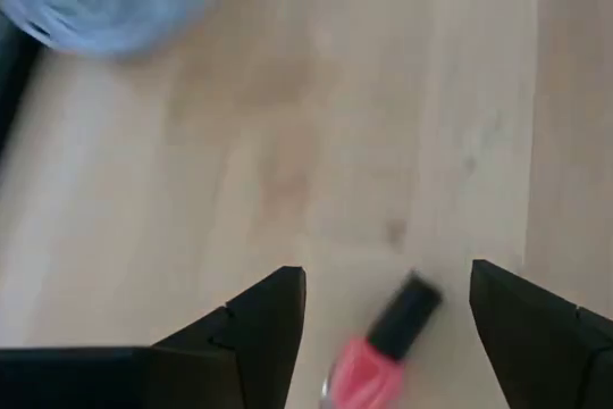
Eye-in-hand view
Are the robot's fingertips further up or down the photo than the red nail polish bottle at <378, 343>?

up

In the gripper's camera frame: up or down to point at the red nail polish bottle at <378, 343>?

down

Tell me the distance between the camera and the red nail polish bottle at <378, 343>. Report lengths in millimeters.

around 133 mm

